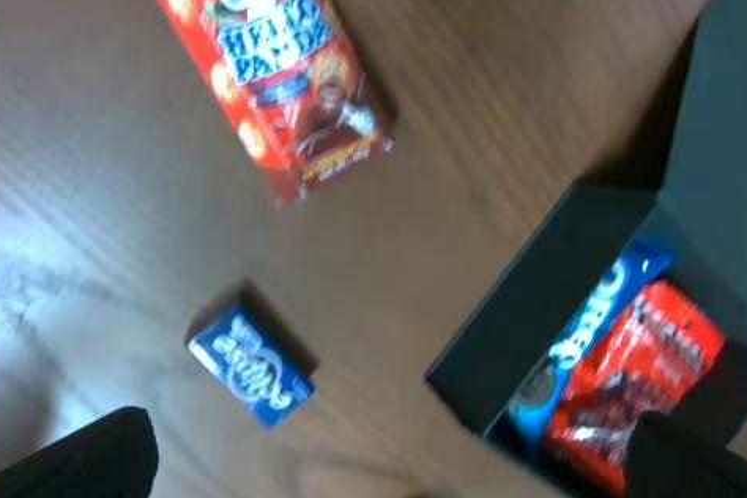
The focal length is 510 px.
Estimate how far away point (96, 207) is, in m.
0.279
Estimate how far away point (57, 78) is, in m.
0.260
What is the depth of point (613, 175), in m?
0.388
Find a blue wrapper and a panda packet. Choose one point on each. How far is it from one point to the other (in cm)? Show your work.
Blue wrapper: at (241, 356), depth: about 30.1 cm
Panda packet: at (259, 27), depth: about 24.8 cm
Offset in the image plane: about 17.2 cm
Depth offset = 30.1 - 24.8 = 5.3 cm
Distance = sqrt(offset in the image plane^2 + depth offset^2) = sqrt(17.2^2 + 5.3^2) = 18.0 cm
